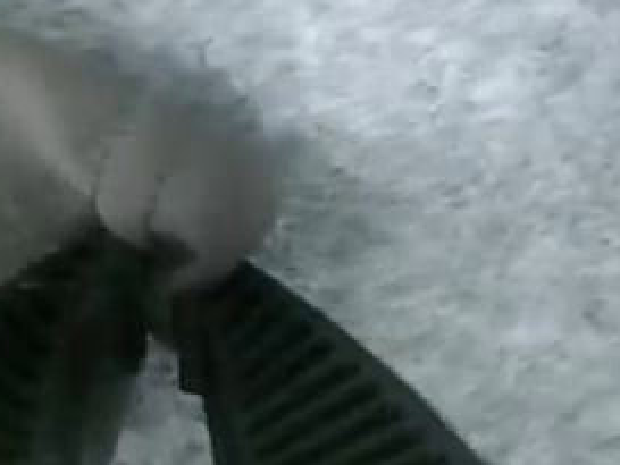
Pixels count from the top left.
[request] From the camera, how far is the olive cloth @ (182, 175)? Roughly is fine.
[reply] The distance from the camera to the olive cloth @ (182, 175) is 5 inches.
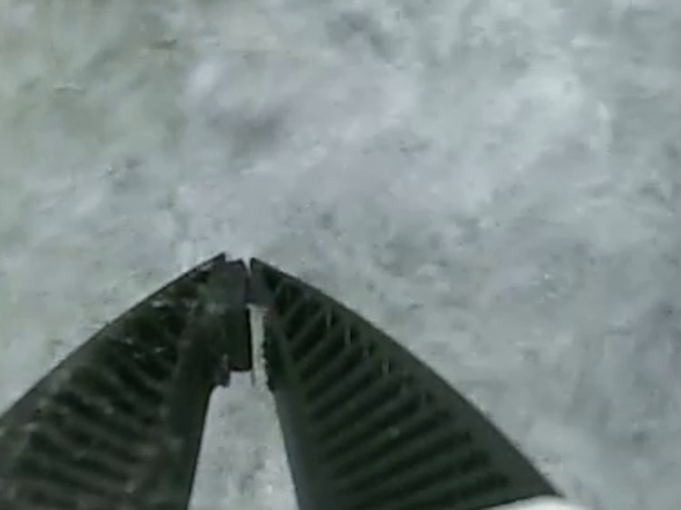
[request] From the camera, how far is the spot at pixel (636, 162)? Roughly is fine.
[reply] The distance from the camera to the spot at pixel (636, 162) is 6 inches.
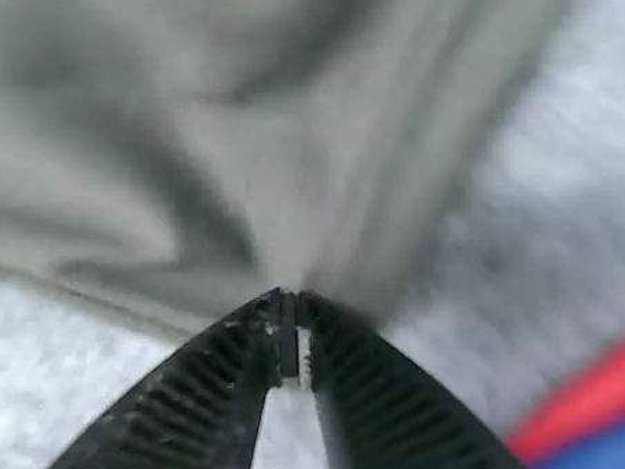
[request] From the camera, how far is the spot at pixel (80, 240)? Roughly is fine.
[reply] The distance from the camera to the spot at pixel (80, 240) is 6 inches.
